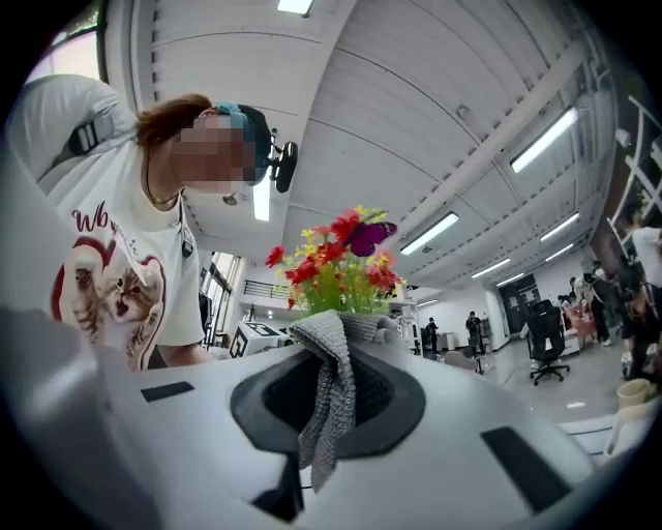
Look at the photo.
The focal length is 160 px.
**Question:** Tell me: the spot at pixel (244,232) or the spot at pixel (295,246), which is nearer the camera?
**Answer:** The spot at pixel (244,232).

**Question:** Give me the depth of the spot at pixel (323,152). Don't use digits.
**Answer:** One hundred sixty-three centimetres.

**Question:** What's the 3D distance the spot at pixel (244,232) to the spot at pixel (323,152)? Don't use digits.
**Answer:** Two hundred thirty-four centimetres.

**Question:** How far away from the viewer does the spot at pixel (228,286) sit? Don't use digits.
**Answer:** Six hundred forty-six centimetres.

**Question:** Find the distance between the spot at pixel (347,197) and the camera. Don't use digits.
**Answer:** Two hundred twenty-five centimetres.

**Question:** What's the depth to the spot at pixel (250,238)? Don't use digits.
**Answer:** Three hundred twenty-one centimetres.

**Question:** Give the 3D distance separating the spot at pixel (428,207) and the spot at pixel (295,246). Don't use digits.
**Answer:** Two hundred seventy-six centimetres.

